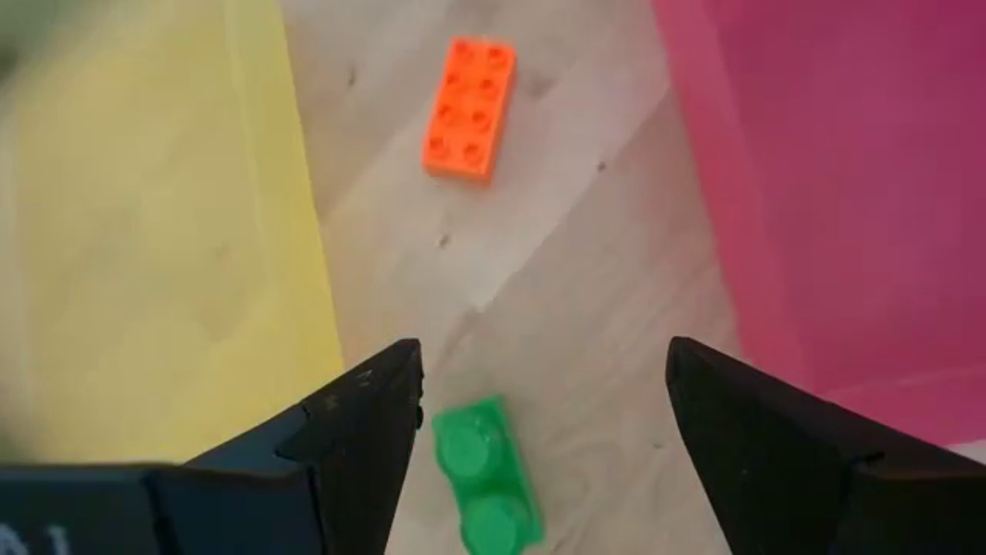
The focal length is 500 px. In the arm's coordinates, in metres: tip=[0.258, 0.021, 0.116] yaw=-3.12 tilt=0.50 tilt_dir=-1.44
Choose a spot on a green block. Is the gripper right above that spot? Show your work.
Green block: at (486, 477)
Spot straight below the gripper: (536, 363)
Gap right in the image ≈ -0.021 m
Gap up in the image ≈ -0.045 m
Image right, in the arm's axes = (cos(yaw), sin(yaw)) = (cos(-3.12), sin(-3.12)) = (-1.000, -0.022)
Image up, in the arm's axes = (-sin(yaw), cos(yaw)) = (0.022, -1.000)
Move = gap right × image right + gap up × image up = -0.021 × (-1.000, -0.022) + (-0.045) × (0.022, -1.000) = (0.020, 0.045) m
Target = tip + move = (0.258, 0.021) + (0.020, 0.045) = (0.278, 0.066) m
Distance to move = √(0.020² + 0.045²) = 0.049 m
Lined up (within 0.02 m)? 0.049 ≥ 0.02, so no
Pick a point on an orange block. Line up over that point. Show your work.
Orange block: at (470, 127)
Spot straight below the gripper: (536, 363)
Gap right in the image ≈ -0.029 m
Gap up in the image ≈ 0.107 m
Image right, in the arm's axes = (cos(yaw), sin(yaw)) = (cos(-3.12), sin(-3.12)) = (-1.000, -0.022)
Image up, in the arm's axes = (-sin(yaw), cos(yaw)) = (0.022, -1.000)
Move = gap right × image right + gap up × image up = -0.029 × (-1.000, -0.022) + 0.107 × (0.022, -1.000) = (0.031, -0.106) m
Target = tip + move = (0.258, 0.021) + (0.031, -0.106) = (0.289, -0.085) m
Distance to move = √(0.031² + (-0.106)²) = 0.110 m
Lined up to begin with (within 0.02 m)? 0.110 ≥ 0.02, so no
